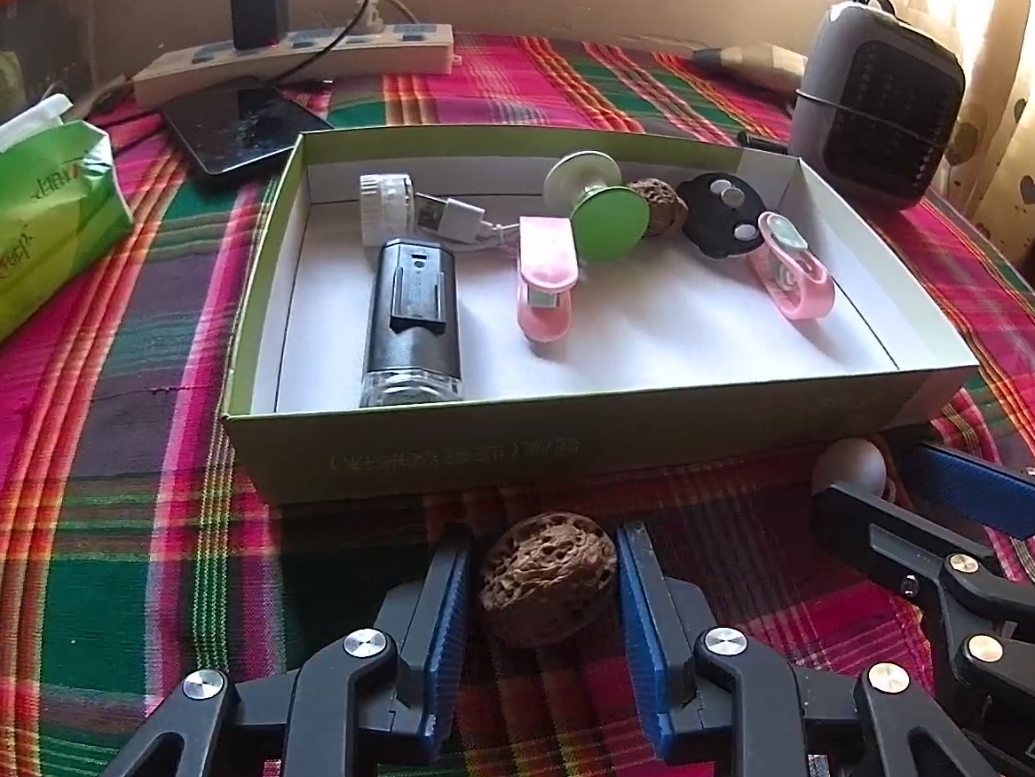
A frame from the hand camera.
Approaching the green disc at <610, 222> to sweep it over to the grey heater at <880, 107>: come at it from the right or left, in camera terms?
left

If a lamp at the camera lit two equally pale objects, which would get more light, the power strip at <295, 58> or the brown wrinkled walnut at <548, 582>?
the brown wrinkled walnut

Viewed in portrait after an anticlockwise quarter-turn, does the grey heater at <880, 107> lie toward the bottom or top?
top

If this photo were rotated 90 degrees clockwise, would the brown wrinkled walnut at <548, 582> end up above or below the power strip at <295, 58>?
below

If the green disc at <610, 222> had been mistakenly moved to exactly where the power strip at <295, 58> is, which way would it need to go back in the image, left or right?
right

